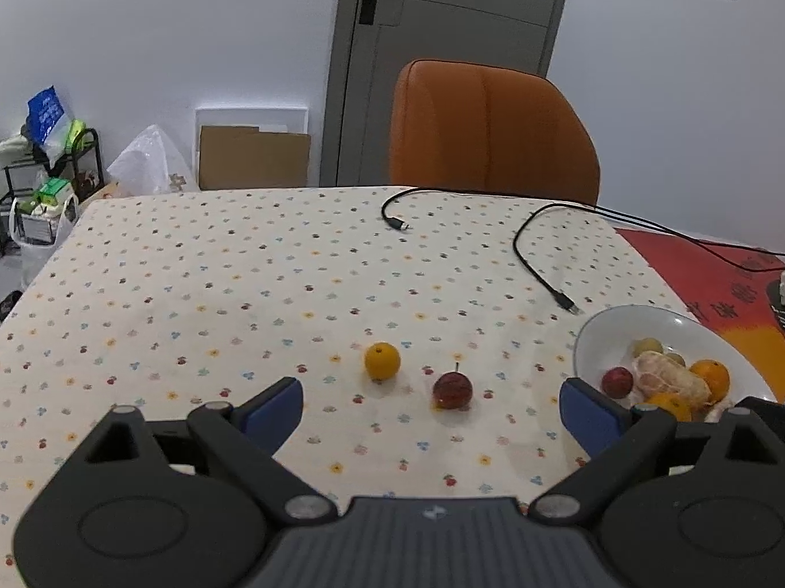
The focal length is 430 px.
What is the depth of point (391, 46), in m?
1.446
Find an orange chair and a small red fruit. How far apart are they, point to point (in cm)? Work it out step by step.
Orange chair: at (489, 127), depth: about 72.0 cm
Small red fruit: at (452, 389), depth: about 27.2 cm
Gap across the image: about 35.6 cm
Depth gap = 72.0 - 27.2 = 44.8 cm
Distance = sqrt(gap across the image^2 + depth gap^2) = sqrt(35.6^2 + 44.8^2) = 57.2 cm
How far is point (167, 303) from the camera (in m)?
0.303
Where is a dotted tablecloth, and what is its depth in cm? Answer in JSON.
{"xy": [208, 289], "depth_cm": 32.7}
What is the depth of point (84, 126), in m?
1.183
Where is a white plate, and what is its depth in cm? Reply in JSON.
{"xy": [604, 334], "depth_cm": 32.4}
